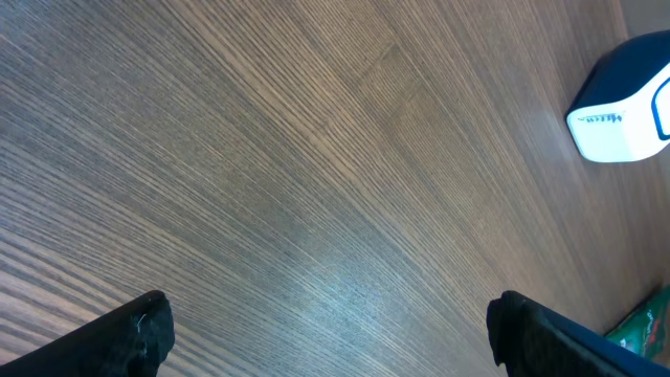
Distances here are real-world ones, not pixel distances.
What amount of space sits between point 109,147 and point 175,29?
6.5 cm

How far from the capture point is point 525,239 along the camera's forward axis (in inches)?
14.04

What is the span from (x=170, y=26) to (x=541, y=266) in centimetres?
41.8

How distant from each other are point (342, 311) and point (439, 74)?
192 mm

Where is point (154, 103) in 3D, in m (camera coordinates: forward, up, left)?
(0.167, 0.043, 0.090)

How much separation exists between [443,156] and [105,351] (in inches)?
9.95

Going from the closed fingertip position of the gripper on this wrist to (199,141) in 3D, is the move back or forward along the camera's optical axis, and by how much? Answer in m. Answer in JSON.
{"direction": "forward", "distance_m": 0.085}

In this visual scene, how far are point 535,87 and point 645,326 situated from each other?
1.686 ft

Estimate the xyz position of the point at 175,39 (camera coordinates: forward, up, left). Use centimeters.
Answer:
(16.7, 7.4, 7.9)

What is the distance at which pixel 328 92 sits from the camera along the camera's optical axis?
214mm

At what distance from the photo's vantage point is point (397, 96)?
0.793ft

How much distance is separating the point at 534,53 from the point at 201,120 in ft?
0.997

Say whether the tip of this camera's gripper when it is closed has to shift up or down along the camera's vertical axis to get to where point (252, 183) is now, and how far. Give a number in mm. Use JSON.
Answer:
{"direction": "up", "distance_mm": 37}

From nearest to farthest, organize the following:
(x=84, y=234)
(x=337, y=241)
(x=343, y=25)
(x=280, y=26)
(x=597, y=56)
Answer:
(x=84, y=234), (x=280, y=26), (x=343, y=25), (x=337, y=241), (x=597, y=56)

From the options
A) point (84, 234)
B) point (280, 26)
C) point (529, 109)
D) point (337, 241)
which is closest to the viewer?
point (84, 234)

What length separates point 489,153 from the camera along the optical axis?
304mm

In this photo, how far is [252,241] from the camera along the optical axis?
204 millimetres

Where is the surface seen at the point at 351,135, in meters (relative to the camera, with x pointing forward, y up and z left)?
(0.227, 0.036, -0.010)

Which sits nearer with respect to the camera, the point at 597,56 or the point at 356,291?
the point at 356,291

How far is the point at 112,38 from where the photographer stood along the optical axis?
15.4cm

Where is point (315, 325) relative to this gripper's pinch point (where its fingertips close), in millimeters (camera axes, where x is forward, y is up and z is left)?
(142, -61, 13)

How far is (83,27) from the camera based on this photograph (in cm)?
14.8

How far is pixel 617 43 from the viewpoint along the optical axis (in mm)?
387

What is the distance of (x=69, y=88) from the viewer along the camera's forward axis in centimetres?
14.9

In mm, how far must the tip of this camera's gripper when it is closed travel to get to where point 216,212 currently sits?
118
